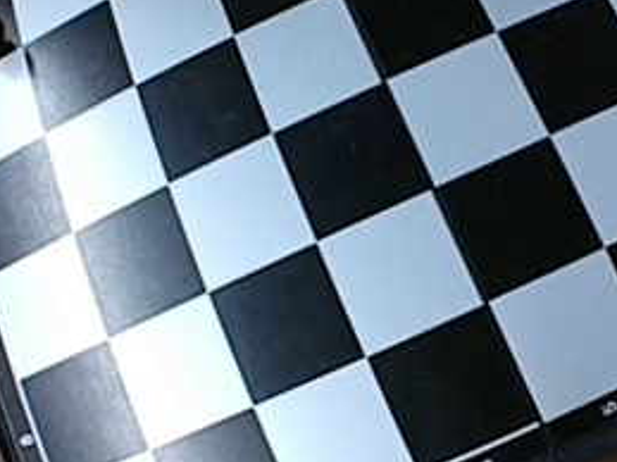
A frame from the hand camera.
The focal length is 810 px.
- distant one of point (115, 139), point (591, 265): point (115, 139)
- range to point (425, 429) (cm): 19.1
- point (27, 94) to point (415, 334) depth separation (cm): 3.8
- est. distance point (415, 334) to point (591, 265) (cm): 4.6
